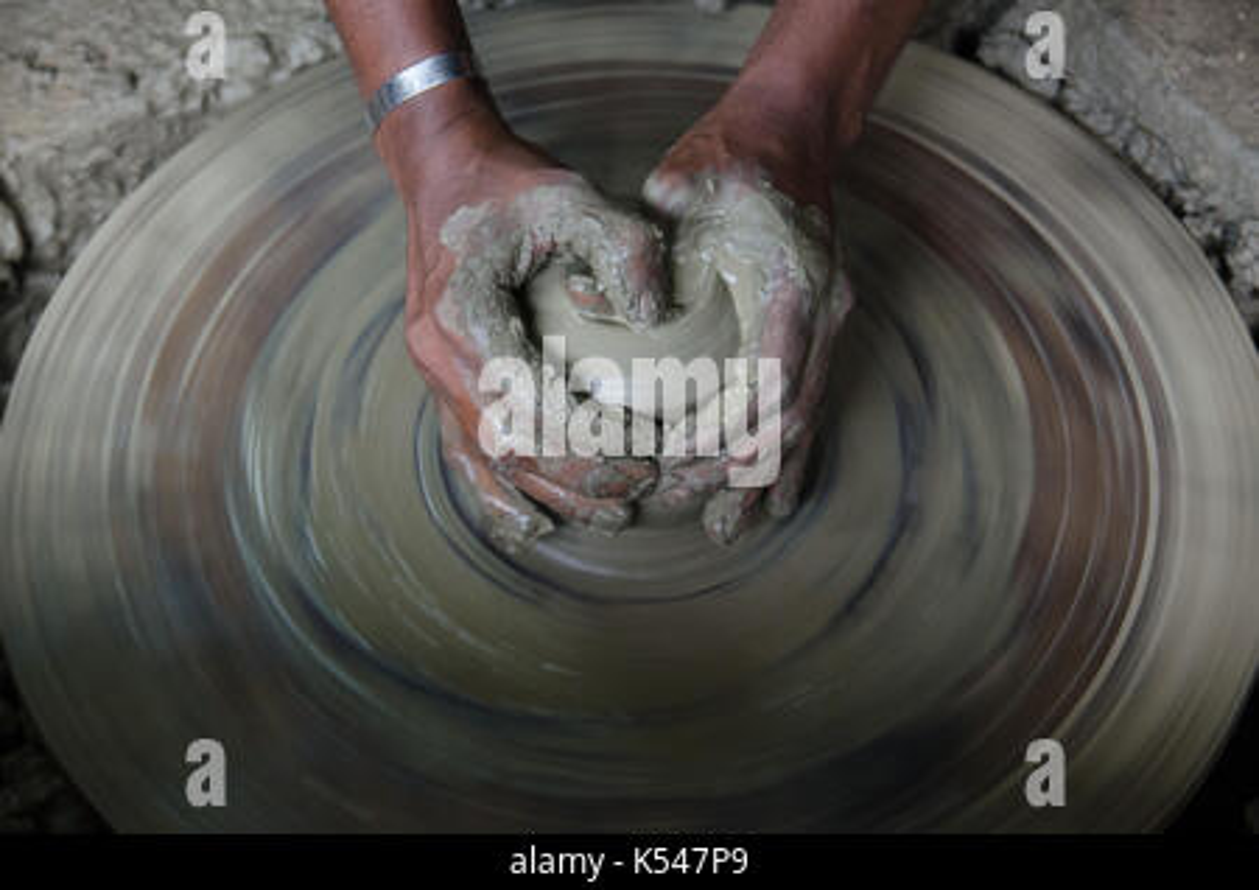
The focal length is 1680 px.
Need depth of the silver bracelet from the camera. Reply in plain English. The silver bracelet appears at a camera distance of 82.8 centimetres.
